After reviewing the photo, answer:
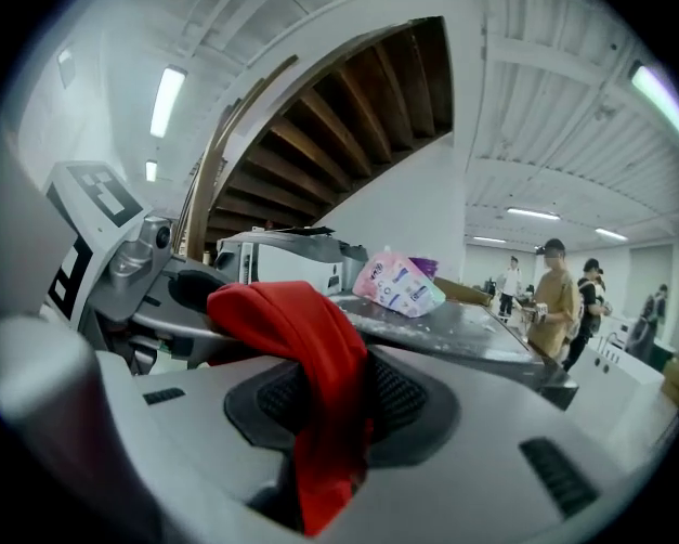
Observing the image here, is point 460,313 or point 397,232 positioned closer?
point 460,313

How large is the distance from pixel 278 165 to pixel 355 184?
0.930 m

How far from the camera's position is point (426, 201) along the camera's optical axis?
1.475 meters

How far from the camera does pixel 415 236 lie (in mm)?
1569

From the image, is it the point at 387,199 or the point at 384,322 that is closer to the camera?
the point at 384,322

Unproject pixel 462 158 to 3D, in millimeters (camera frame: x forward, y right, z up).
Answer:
(1397, 1454, 1336)

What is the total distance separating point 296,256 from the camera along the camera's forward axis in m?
0.657

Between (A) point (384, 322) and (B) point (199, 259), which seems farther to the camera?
(B) point (199, 259)

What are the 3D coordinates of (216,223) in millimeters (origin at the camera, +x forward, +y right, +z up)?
(1364, -1221, 467)

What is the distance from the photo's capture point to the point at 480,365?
0.205m

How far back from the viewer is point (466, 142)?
44.65 inches

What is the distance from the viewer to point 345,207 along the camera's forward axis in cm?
188.0

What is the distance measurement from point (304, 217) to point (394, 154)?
4.341ft

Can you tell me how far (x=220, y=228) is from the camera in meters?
1.429

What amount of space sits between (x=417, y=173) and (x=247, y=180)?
1.651 meters

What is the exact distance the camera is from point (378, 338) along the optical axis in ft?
0.985

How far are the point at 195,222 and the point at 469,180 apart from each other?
3604 mm

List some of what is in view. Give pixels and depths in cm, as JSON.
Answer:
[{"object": "red garment", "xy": [318, 362], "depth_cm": 7.5}]
